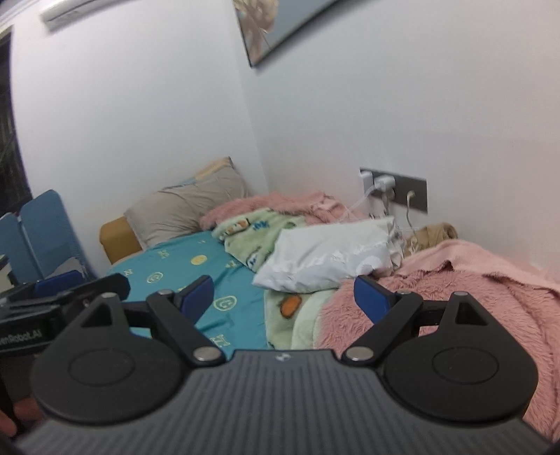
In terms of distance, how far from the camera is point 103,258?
1.343 m

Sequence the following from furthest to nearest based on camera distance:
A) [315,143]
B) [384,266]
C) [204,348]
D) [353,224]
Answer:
1. [315,143]
2. [353,224]
3. [384,266]
4. [204,348]

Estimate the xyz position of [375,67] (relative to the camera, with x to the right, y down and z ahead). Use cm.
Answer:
(23.0, -38.4, 56.0)

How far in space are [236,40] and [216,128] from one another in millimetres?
558

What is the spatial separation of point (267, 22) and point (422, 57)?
0.721 m

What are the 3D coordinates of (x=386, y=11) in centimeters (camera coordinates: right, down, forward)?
(23.8, -48.1, 43.2)

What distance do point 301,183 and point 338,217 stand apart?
57.8 cm

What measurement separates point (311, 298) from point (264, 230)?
495 mm

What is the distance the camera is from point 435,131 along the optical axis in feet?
1.587

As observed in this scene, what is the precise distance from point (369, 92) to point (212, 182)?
0.995m

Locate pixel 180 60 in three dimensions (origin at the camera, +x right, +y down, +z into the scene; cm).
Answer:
(-62.1, -93.3, 125.5)

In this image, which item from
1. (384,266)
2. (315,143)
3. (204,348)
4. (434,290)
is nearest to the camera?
(204,348)

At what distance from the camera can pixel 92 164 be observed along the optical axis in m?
1.203

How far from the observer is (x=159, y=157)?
1.365 m

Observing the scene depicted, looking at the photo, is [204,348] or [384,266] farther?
[384,266]

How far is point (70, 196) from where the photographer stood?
118.4 centimetres

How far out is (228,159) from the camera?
1503mm

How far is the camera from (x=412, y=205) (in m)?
0.626

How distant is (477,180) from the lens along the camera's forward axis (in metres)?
0.428

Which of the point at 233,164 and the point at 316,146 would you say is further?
the point at 233,164

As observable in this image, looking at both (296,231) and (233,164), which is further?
(233,164)

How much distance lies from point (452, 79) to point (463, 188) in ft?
0.766

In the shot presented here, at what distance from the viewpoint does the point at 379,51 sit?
0.520m
